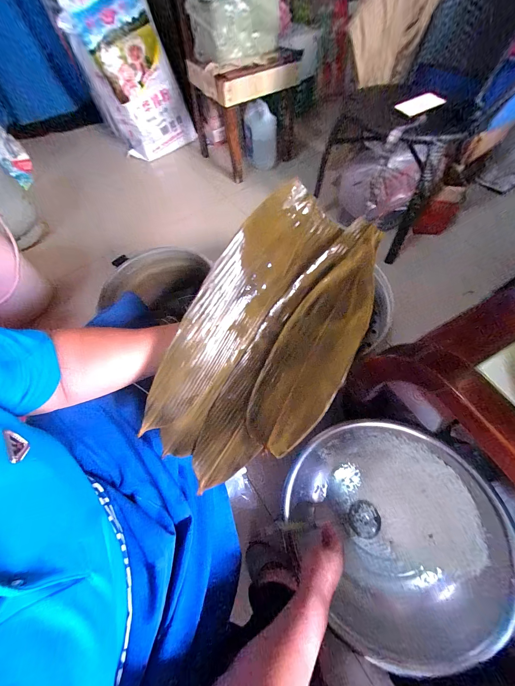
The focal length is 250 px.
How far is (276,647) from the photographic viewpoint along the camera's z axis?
301 millimetres

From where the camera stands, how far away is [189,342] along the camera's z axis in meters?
0.319

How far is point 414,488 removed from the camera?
54.7 centimetres

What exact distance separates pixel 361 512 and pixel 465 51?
1344 millimetres

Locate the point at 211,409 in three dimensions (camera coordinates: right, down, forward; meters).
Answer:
(-0.060, 0.086, 0.326)

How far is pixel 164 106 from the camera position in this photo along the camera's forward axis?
132.9 centimetres

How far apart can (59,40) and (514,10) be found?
2062mm

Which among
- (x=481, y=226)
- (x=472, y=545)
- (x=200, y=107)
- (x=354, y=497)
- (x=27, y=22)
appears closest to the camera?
(x=472, y=545)

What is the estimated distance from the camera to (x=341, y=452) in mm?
638

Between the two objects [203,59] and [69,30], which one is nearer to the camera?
[203,59]

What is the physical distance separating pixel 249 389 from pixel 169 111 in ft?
5.690

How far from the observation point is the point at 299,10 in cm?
132.8

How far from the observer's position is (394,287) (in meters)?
0.973

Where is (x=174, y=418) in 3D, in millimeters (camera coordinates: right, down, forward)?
(-105, 95, 319)

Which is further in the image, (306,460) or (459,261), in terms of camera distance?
(459,261)

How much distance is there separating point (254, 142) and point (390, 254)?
87.2 centimetres

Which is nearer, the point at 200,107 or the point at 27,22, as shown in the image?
the point at 200,107

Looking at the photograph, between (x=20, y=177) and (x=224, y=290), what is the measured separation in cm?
188.5

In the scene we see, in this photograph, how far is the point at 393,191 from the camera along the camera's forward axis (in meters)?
0.916

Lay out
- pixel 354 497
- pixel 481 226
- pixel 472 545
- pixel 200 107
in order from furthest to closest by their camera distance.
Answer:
pixel 200 107
pixel 481 226
pixel 354 497
pixel 472 545

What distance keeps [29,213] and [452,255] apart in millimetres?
1755

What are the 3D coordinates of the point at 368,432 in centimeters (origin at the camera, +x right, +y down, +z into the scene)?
(26.2, 21.2, 59.7)

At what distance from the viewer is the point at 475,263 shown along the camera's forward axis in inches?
41.71
